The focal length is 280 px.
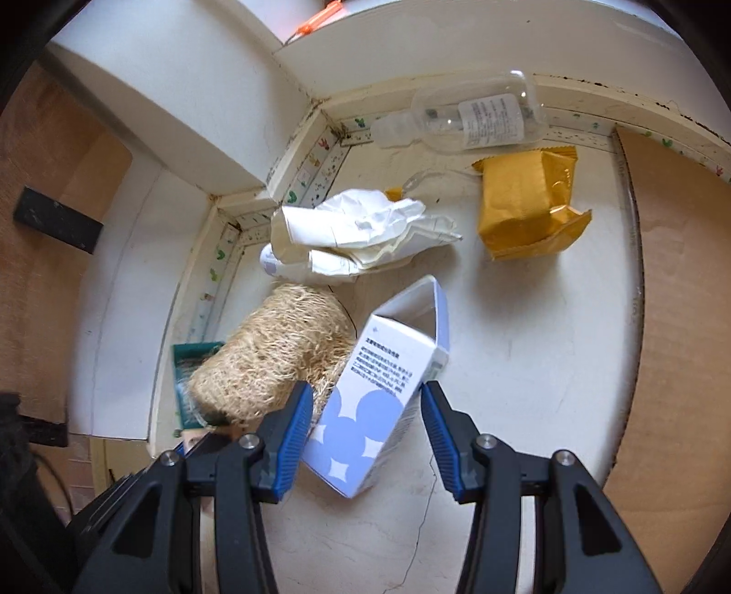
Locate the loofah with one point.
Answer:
(279, 357)

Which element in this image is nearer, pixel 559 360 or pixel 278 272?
pixel 559 360

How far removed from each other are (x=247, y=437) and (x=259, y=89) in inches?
9.16

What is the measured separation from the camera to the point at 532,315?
4.96 inches

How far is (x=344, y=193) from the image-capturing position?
0.162 m

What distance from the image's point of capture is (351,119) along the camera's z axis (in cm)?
20.5

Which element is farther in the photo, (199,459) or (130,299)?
(130,299)

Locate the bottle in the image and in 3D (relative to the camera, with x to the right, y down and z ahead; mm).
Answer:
[475,119], at (78, -138, 153)

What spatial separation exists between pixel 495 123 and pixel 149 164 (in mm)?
281

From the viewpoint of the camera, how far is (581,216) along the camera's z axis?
3.63 inches

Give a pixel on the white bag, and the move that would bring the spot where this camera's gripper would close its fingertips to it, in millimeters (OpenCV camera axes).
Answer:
[361,233], offset (-4, -77, 10)

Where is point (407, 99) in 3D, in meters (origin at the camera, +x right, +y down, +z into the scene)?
(0.031, -0.165, 0.169)

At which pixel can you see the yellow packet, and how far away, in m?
[526,201], 0.107 m

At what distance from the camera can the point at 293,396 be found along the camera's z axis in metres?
0.105

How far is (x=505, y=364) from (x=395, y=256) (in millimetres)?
77

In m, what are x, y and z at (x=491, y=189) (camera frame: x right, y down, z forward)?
(0.064, -0.063, 0.123)

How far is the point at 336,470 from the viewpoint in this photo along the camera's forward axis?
0.116m

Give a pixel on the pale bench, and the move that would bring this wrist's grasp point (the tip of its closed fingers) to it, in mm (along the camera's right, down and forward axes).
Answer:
(526, 366), offset (78, -10, -8)

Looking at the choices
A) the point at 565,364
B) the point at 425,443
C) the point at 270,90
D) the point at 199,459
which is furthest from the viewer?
the point at 270,90

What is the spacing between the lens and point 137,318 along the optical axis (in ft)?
0.623

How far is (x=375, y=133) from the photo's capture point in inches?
7.50

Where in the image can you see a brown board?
(685,320)

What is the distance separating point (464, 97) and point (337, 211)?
13.1 centimetres
